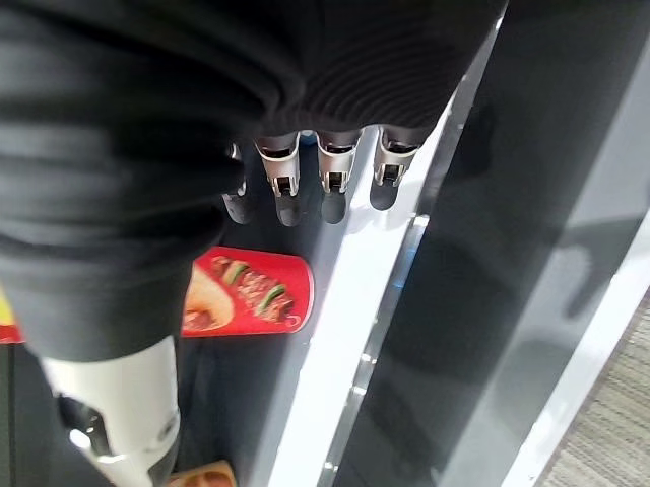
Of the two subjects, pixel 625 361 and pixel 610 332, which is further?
pixel 625 361

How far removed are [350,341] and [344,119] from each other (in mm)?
151

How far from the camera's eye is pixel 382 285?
0.612 feet

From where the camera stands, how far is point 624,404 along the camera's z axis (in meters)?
0.44

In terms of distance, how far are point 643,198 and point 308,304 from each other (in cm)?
38.2

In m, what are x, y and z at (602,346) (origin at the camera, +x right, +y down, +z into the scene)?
(0.326, 0.096, 0.353)

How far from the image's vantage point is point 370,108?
0.07m

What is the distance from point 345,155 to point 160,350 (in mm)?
93

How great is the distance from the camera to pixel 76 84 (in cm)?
3.7

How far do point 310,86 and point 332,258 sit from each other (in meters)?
0.15

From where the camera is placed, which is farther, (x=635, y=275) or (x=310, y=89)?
(x=635, y=275)

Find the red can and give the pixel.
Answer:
[250, 294]

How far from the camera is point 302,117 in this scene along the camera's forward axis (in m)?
0.07

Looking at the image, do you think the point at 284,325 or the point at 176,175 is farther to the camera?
the point at 284,325

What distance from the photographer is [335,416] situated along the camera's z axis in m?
0.21

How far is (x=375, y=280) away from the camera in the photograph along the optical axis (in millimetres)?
189

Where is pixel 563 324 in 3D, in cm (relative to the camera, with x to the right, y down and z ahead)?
(30.7, 7.7, 38.6)

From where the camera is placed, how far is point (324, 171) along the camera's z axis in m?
0.14
